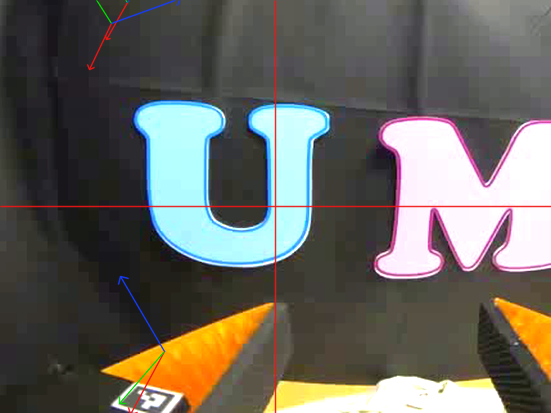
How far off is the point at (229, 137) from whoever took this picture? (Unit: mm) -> 679 mm
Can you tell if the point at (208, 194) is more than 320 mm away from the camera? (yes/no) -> yes
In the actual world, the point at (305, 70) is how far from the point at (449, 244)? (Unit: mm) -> 415 mm
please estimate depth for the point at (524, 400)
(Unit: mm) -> 87 mm
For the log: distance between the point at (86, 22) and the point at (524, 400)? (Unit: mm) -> 852 mm
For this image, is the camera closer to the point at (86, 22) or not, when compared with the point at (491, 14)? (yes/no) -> no
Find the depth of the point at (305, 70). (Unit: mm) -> 640 mm
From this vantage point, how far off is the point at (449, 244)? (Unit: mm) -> 653 mm
